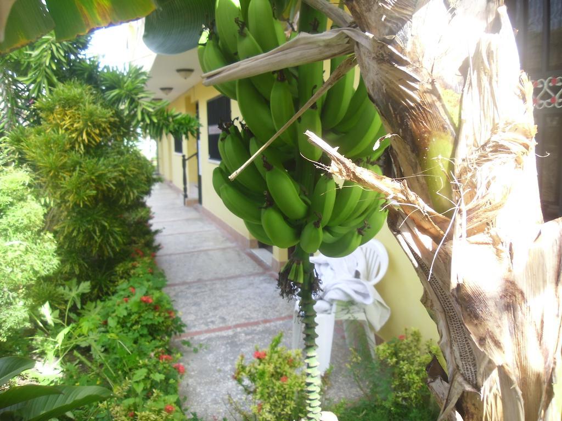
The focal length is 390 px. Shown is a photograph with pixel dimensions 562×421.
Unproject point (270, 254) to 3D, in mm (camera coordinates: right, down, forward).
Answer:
(-193, 796, 7062)

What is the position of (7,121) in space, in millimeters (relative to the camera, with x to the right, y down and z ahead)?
(-2981, -974, 4281)

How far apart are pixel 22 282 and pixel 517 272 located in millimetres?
3507

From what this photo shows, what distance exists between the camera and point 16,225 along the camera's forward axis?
3.18 m

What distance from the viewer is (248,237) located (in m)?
7.37

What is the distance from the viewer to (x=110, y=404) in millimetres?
2494

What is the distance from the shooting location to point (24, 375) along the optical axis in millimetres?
3160

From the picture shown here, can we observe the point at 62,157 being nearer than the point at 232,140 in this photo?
No

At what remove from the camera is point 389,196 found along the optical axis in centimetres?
72

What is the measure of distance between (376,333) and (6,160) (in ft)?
12.7

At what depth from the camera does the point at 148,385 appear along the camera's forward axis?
2758 mm

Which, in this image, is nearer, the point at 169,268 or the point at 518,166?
the point at 518,166

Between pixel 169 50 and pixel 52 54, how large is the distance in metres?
2.97

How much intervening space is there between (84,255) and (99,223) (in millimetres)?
503

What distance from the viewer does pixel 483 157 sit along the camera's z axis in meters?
0.75

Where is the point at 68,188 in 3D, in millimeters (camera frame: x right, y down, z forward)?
(-2106, -221, 3893)

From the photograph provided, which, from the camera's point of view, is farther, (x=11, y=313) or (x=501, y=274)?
(x=11, y=313)

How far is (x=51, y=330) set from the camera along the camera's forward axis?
11.8 ft

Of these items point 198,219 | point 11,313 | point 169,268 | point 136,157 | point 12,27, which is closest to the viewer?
point 12,27

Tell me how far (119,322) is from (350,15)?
3.34m

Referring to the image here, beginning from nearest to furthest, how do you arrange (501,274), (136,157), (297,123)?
(501,274) < (297,123) < (136,157)

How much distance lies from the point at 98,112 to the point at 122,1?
2515 mm

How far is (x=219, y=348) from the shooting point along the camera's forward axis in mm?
4047
